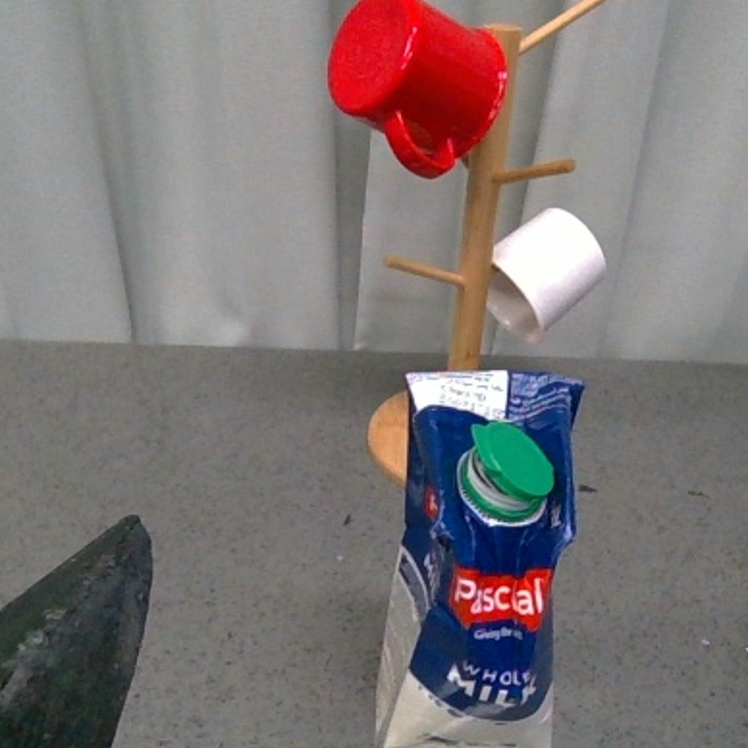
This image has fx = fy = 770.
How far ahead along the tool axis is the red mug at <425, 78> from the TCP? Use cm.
approx. 33.3 centimetres
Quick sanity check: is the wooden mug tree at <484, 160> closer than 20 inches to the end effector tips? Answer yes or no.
yes
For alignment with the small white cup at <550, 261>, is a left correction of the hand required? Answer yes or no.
no
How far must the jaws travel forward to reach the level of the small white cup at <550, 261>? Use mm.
approx. 406 millimetres
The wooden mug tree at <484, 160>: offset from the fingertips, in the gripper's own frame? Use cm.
right: 4.5 centimetres, down: 3.7 centimetres, forward: 39.0 centimetres
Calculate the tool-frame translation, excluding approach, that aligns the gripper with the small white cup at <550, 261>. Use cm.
right: 9.4 centimetres, down: 10.5 centimetres
